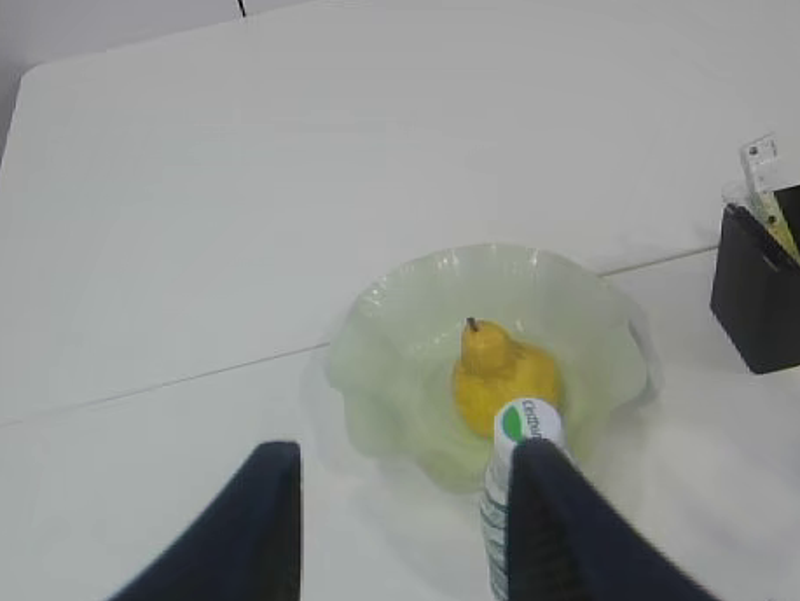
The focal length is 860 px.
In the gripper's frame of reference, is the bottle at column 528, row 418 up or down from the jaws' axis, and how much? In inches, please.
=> It's 5.1 inches down.
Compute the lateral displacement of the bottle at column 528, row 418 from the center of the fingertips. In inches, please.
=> It comes to 2.4 inches to the right.
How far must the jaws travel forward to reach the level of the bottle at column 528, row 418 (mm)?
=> Approximately 244 millimeters.
